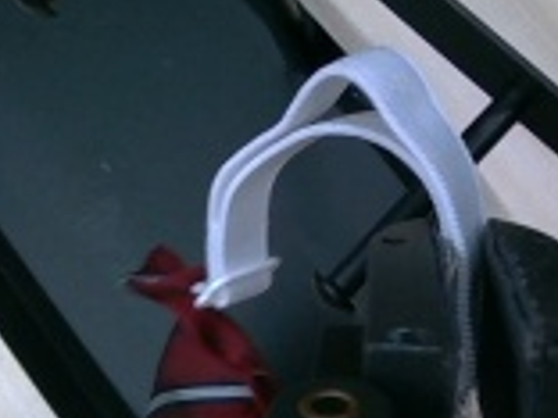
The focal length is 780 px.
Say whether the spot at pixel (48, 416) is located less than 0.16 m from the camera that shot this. No
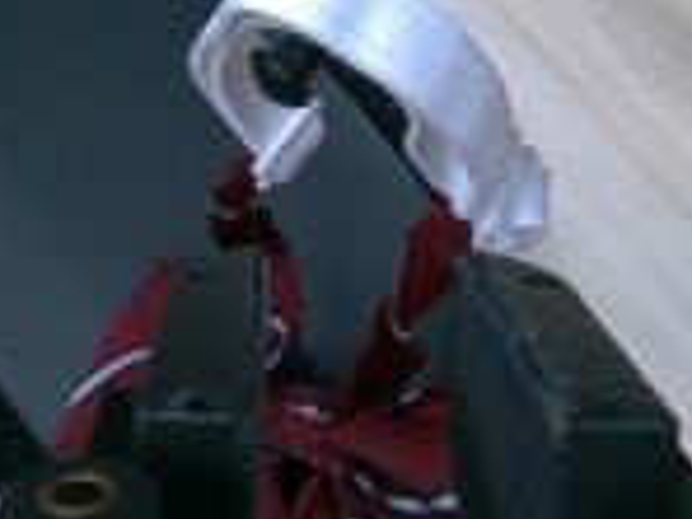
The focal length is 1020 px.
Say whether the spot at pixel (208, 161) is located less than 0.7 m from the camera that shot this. Yes
